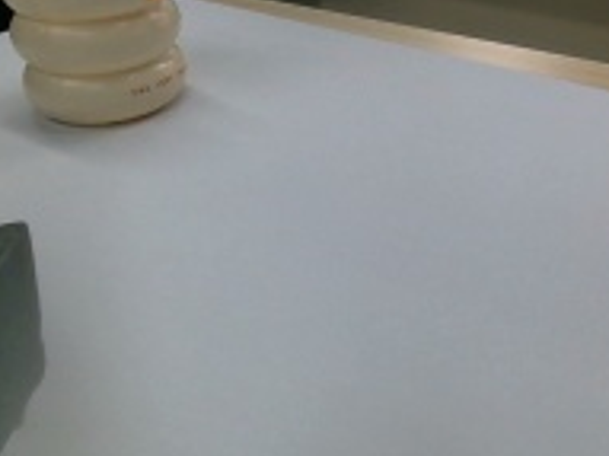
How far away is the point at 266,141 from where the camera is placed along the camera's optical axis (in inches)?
15.43

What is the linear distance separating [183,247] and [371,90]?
19.3 centimetres

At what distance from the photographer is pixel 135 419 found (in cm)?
23.0

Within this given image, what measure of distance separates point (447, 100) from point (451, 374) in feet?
0.774

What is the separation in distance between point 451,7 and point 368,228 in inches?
57.35

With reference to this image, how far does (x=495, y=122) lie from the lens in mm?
399

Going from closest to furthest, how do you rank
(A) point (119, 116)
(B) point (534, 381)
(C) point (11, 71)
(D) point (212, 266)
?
1. (B) point (534, 381)
2. (D) point (212, 266)
3. (A) point (119, 116)
4. (C) point (11, 71)

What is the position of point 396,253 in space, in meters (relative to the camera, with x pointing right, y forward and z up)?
(0.040, 0.299, -0.011)

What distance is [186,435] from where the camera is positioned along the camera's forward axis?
8.78 inches

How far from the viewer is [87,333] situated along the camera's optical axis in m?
0.266

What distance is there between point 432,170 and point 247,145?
10.5 cm

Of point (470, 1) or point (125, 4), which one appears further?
point (470, 1)

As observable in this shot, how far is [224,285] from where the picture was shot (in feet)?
0.936

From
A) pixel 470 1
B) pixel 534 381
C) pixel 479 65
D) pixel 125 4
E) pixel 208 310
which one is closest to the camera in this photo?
pixel 534 381

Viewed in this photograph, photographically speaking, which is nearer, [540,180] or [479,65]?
[540,180]

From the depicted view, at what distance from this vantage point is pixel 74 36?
38.5 centimetres

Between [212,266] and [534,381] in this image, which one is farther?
[212,266]

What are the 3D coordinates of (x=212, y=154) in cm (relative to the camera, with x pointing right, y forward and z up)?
(-5.1, 38.3, 4.1)

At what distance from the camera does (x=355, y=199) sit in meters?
0.337

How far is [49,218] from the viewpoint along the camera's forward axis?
336 mm

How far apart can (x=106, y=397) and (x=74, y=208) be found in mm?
132

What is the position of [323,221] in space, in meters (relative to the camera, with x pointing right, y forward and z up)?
(0.009, 0.322, 0.003)

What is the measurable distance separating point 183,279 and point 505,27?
146.4 cm
